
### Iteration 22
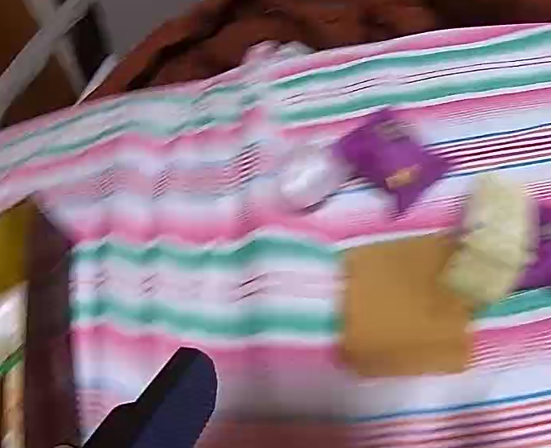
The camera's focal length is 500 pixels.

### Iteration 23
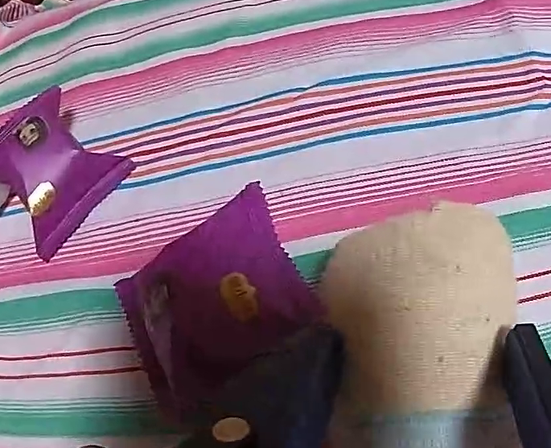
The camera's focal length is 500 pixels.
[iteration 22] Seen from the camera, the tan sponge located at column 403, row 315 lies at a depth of 0.217m.
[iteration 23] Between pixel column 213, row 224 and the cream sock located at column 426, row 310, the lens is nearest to the cream sock located at column 426, row 310.

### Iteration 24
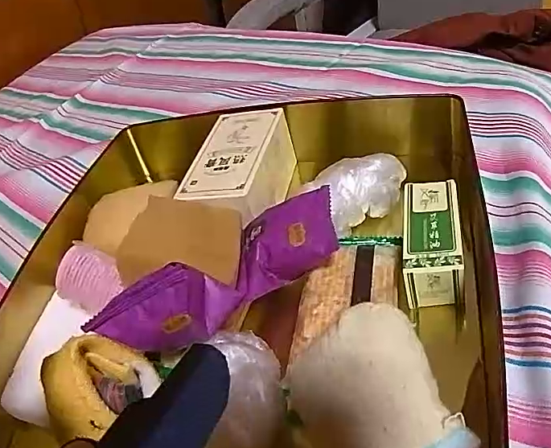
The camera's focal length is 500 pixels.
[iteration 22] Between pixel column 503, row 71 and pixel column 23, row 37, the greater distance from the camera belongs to pixel column 23, row 37.
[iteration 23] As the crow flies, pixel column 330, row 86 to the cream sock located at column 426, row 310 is 0.123m.
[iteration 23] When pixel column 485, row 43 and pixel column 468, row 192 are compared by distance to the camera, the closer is pixel column 468, row 192.
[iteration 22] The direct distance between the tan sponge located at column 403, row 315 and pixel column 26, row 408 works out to 0.213m.
